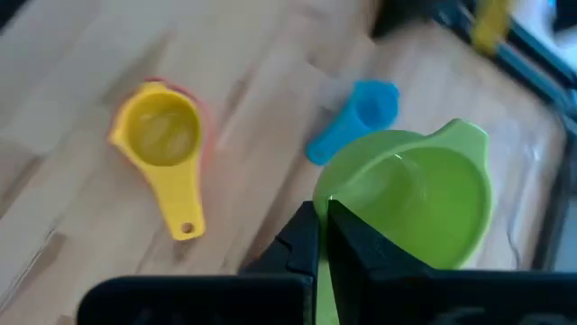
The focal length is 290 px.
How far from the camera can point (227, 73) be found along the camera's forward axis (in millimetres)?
342

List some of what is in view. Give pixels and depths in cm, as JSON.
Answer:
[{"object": "green cup", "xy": [424, 193], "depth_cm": 13.6}]

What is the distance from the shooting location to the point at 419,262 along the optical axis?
6.3 cm

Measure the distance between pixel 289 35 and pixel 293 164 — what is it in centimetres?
16.4

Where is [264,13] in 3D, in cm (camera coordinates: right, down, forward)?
(-3.7, -18.6, 36.3)

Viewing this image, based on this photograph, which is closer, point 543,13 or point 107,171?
point 107,171

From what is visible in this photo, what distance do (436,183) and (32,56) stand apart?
376 millimetres

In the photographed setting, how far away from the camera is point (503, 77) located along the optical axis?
0.475 m

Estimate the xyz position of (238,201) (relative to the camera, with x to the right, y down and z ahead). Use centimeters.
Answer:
(-6.3, 4.4, 33.1)

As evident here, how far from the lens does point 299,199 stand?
1.156 feet

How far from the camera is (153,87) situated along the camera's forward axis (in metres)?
0.257

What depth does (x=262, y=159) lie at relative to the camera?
34.4 cm

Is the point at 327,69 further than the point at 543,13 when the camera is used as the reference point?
No

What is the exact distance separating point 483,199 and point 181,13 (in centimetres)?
35.1

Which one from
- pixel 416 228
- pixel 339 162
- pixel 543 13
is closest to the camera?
pixel 339 162

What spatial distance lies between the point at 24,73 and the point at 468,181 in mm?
385

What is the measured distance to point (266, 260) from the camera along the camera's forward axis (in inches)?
2.48

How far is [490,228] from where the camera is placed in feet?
1.421
